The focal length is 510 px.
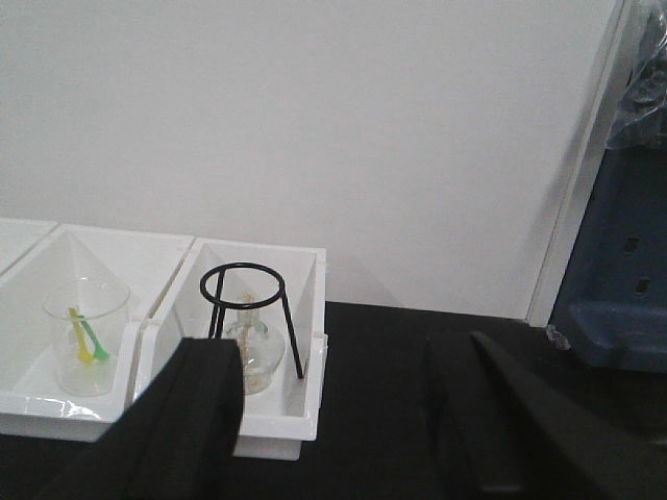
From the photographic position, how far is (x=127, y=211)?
2.223 ft

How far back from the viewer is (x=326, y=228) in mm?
684

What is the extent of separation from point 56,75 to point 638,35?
25.61 inches

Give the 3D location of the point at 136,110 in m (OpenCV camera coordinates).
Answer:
(-0.236, -0.149, 0.621)

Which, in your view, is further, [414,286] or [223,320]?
[414,286]

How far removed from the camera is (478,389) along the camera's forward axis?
0.299 ft

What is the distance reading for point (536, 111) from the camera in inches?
24.29

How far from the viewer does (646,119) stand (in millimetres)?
522

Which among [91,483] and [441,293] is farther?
[441,293]

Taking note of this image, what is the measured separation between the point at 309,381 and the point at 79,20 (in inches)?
18.49

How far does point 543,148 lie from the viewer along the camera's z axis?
635 mm

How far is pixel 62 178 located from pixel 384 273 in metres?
0.44

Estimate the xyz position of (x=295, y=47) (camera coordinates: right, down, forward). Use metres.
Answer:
(-0.043, -0.214, 0.589)

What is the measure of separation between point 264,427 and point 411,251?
1.111ft

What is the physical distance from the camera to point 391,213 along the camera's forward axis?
673 millimetres

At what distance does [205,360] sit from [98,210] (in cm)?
64.6

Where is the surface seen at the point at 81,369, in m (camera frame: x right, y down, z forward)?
(-0.259, 0.138, 0.536)

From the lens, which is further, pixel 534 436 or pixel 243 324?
pixel 243 324

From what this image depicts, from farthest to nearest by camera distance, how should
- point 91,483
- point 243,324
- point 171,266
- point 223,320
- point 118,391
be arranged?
point 171,266 → point 243,324 → point 223,320 → point 118,391 → point 91,483

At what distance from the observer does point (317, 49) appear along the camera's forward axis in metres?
0.59

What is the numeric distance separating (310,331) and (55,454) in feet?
0.81

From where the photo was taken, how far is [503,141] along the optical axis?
2.074 feet

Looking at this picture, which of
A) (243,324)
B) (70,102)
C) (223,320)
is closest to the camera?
(223,320)
